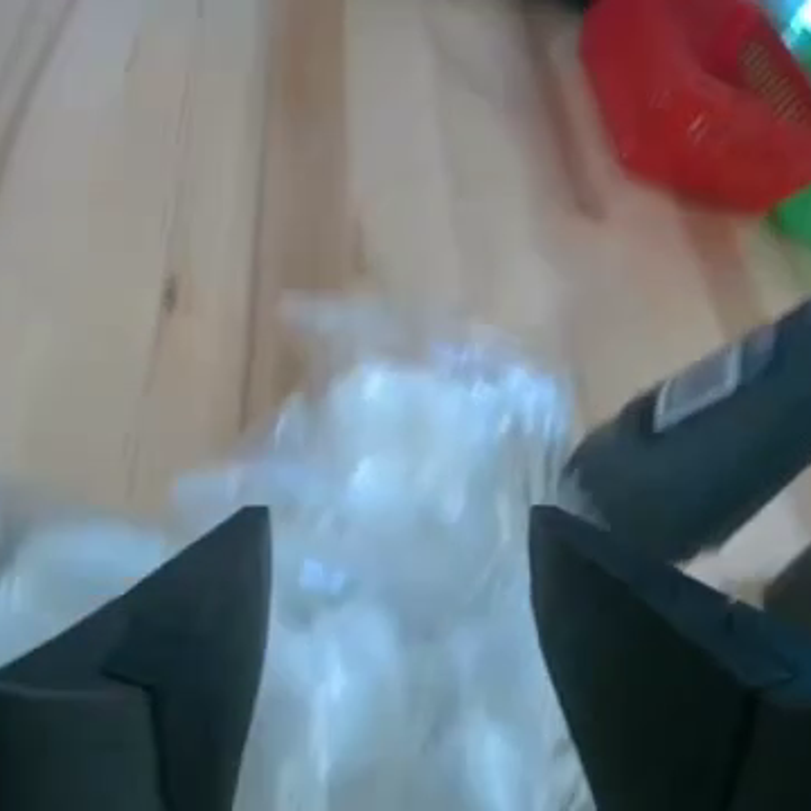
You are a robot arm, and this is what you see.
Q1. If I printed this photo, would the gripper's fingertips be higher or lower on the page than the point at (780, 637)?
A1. Higher

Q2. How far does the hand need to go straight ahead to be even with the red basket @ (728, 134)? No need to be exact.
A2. 276 millimetres

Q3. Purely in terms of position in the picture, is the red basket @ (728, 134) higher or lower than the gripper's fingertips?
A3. Higher

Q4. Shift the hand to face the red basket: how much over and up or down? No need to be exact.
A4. Right 173 millimetres / up 62 millimetres

